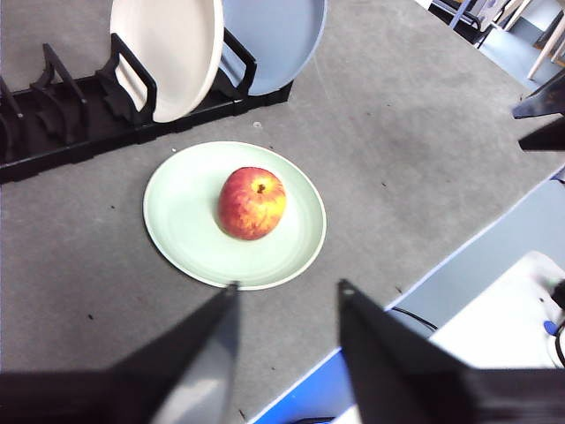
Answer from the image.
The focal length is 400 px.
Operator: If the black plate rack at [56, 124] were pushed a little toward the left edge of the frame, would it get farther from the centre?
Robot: yes
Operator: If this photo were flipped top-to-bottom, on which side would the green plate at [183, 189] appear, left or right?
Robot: left
